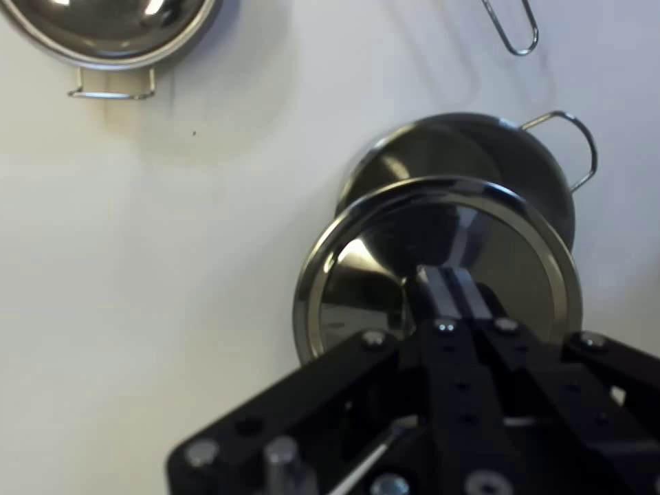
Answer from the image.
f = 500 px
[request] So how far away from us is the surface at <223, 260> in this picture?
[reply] 27.2 cm
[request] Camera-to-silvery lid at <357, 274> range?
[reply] 18.9 cm
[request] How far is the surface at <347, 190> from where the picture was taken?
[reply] 24.9 cm
